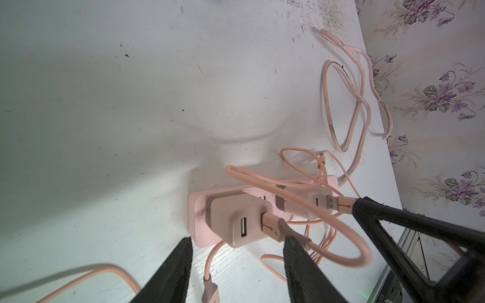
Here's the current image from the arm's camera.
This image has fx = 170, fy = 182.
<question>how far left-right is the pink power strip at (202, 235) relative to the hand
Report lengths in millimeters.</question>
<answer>About 32 mm to the left.</answer>
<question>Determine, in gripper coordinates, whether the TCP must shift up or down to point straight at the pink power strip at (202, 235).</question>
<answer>It's down.</answer>
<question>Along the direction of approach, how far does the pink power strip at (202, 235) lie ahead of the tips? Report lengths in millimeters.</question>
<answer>39 mm more.</answer>
